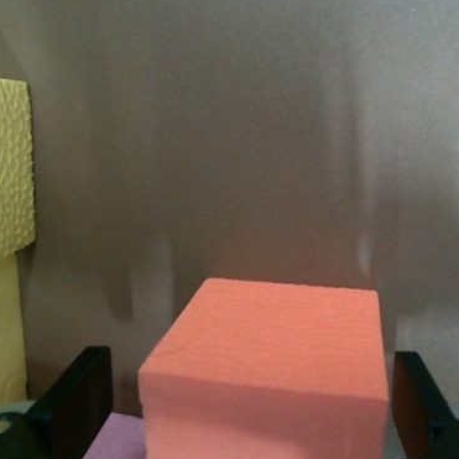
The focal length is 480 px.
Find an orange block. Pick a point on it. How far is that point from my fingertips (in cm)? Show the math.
Where the fingertips would meet: at (253, 376), depth ≈ 16.4 cm
Orange block: at (264, 381), depth ≈ 11.0 cm
Forward = object depth - fingertip depth = 11.0 - 16.4 = -5.4 cm
Right of the fingertips ≈ 0.6 cm
Down from the fingertips ≈ -1.9 cm
Straight-line distance = √(forward² + right² + down²) = √((-5.4)² + 0.6² + (-1.9)²) = 5.8 cm
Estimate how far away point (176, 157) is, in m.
0.162
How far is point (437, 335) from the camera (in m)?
0.161
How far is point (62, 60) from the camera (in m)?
0.161
